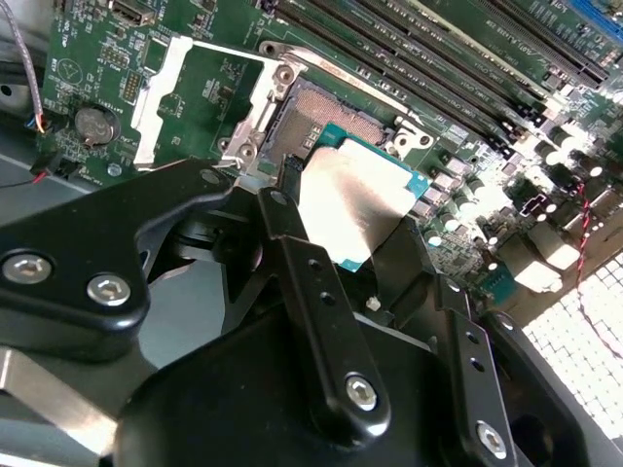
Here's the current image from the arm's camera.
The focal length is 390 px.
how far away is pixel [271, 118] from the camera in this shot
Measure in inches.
approx. 7.9 inches

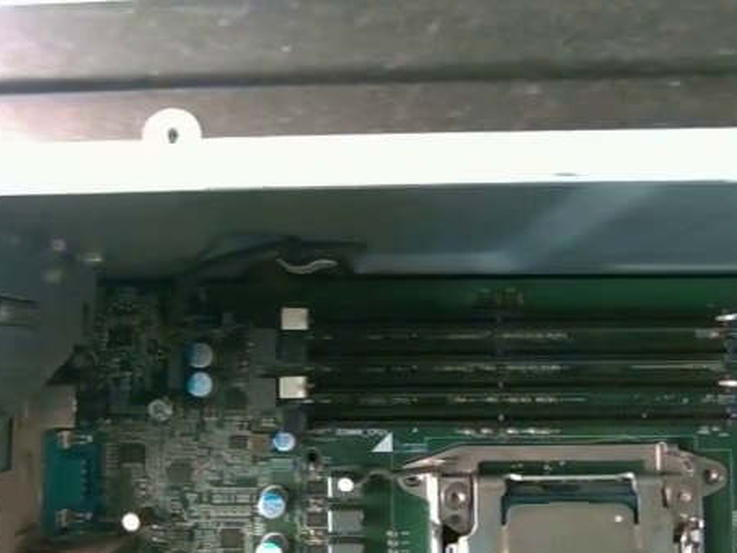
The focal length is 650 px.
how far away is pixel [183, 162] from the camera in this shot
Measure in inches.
approx. 2.5 inches

